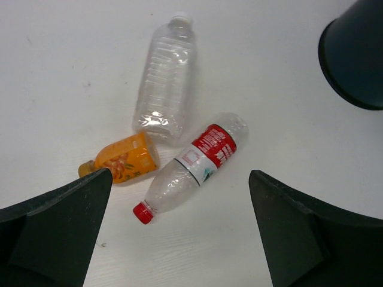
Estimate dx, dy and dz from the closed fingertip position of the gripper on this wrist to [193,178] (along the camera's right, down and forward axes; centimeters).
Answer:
(1.1, 3.0, 20.1)

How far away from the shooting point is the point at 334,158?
17.90 inches

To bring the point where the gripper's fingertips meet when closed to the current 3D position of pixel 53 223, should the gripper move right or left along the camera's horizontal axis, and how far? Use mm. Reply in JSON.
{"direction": "left", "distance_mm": 47}

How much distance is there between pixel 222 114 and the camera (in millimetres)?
439

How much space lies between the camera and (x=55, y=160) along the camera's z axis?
1.247 ft

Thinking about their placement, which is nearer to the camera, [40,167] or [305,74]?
[40,167]

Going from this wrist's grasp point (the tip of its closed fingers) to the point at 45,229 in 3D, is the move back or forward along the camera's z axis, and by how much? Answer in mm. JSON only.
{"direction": "back", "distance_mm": 65}

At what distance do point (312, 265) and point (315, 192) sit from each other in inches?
16.39

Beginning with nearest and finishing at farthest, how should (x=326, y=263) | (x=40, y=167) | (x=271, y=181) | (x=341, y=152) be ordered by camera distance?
(x=326, y=263) → (x=271, y=181) → (x=40, y=167) → (x=341, y=152)

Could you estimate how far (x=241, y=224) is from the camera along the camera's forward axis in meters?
0.40

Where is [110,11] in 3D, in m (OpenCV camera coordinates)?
(-0.152, -0.263, 0.447)

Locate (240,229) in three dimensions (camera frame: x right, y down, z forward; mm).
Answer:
(89, 143, 402)

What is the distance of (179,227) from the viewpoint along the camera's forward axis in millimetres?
387

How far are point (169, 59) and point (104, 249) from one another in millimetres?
318

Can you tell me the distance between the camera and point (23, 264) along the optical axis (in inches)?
2.90

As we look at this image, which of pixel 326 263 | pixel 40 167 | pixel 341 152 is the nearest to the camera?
pixel 326 263

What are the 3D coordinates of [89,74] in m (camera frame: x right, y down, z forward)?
(-0.179, -0.130, 0.417)

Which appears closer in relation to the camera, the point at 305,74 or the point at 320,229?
the point at 320,229

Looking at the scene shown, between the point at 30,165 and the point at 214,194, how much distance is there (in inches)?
12.01

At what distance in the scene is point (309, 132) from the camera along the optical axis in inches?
18.03

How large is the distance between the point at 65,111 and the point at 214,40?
31.2 cm

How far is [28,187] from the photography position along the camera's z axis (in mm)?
366

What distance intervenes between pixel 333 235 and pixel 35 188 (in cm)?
41.8

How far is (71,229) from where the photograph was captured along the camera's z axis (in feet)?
0.34

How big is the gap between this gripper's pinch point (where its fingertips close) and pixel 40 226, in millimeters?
83

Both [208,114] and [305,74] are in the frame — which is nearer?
[208,114]

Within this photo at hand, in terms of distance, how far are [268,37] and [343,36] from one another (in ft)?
0.45
